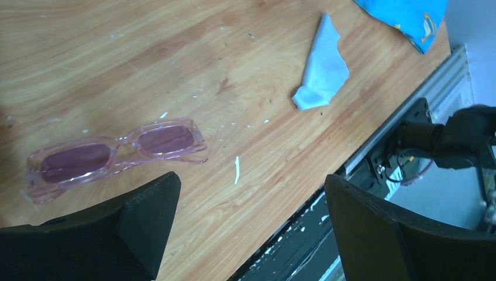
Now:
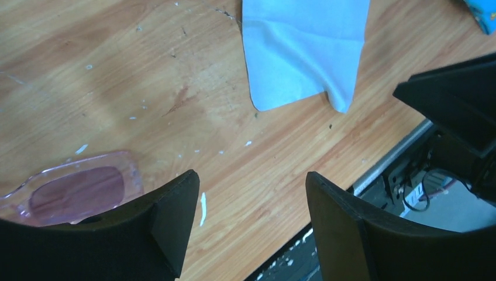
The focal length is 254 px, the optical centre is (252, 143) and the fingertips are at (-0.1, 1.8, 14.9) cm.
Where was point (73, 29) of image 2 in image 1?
[166, 40]
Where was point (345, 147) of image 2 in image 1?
[334, 131]
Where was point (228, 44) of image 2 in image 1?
[251, 53]
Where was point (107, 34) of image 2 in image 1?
[184, 44]
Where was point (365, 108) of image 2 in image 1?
[344, 102]
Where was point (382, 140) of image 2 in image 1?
[361, 128]
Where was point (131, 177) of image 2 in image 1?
[195, 133]
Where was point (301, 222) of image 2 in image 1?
[308, 191]
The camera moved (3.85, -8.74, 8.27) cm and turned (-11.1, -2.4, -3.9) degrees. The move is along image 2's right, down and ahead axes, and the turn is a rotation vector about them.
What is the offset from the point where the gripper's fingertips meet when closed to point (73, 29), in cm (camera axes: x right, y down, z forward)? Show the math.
Match in image 1: (166, 40)
Lens distortion: small
Without the rotation = (166, 40) rotated by (11.1, 2.4, 3.9) degrees = (179, -27)
Disparity in x = 179 - 73 = 106 px
Pixels from centre = 179 - 252 = -73 px
Depth = (focal length * move right - pixels from centre * move ahead) / disparity = (254 * 3.85 - (-73) * 8.27) / 106 = (977.9 - (-603.71)) / 106 = 1581.61 / 106 = 14.9 cm
Right of the camera ≈ -10.7 cm
Down from the camera ≈ -6.8 cm
From the fingertips = (right, down, depth) - fingertips = (-10.7, -6.8, 14.9) - (-0.1, 1.8, 14.9) = (-10.6, -8.6, 0.0) cm
Is that point where the fingertips would close? no
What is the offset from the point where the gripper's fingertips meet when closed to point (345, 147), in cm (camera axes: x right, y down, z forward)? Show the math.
Match in image 1: (334, 131)
Lens distortion: small
Without the rotation = (334, 131) rotated by (11.1, 2.4, 3.9) degrees = (351, 86)
Disparity in y = 86 - 147 = -61 px
Pixels from centre = 86 - 143 = -57 px
Depth = (focal length * move down - pixels from centre * move ahead) / disparity = (254 * (-8.74) - (-57) * 8.27) / (-61) = (-2219.96 - (-471.39)) / (-61) = -1748.57 / (-61) = 28.7 cm
Right of the camera = (x - centre x) * depth / focal length = (345 - 252) * 28.7 / 254 = 10.5 cm
Down from the camera = (y - centre y) * depth / focal length = (147 - 143) * 28.7 / 254 = 0.5 cm
From the fingertips = (right, down, depth) - fingertips = (10.5, 0.5, 28.7) - (-0.1, 1.8, 14.9) = (10.6, -1.3, 13.8) cm
Is that point where the fingertips would close? no
